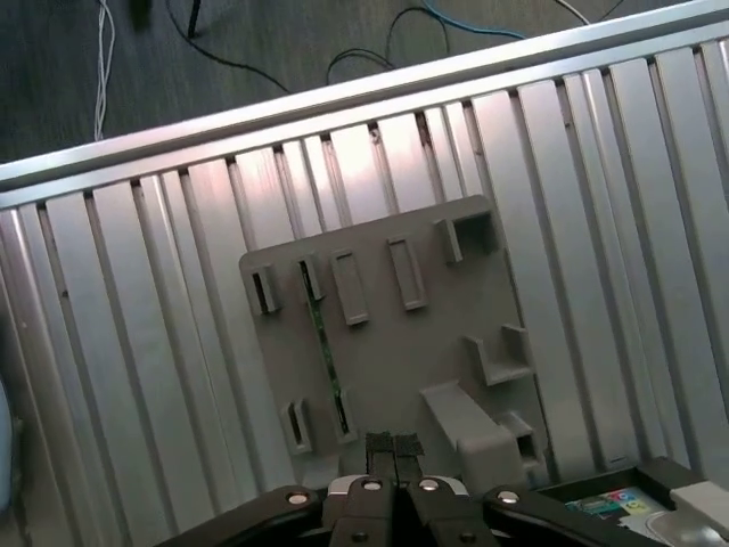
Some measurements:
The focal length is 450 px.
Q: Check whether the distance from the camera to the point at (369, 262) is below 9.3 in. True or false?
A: false
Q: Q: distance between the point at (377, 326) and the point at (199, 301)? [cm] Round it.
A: 15 cm
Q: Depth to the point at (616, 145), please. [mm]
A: 372 mm
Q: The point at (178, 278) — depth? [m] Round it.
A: 0.37 m
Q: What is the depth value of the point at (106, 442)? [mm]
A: 368 mm
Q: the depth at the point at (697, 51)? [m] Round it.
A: 0.37 m
